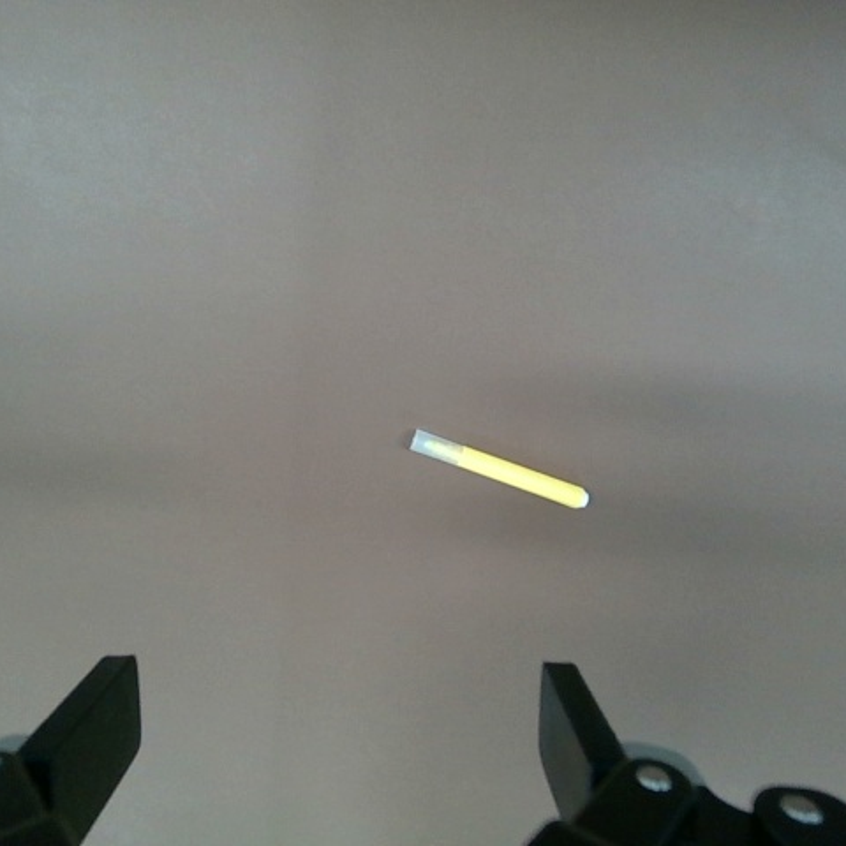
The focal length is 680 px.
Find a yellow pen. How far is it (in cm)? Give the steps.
Pixel: (503, 469)
Edges: (409, 437), (589, 502)
Size in the image = √((589 − 409)² + (502 − 437)²) = 191 px
Actual size ≈ 13.6 cm
Distance from the camera = focal length × actual size ÷ size in the image = 680 × 13.6 ÷ 191 = 48.4 cm
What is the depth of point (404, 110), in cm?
43.3
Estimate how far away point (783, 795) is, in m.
0.099
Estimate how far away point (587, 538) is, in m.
0.501
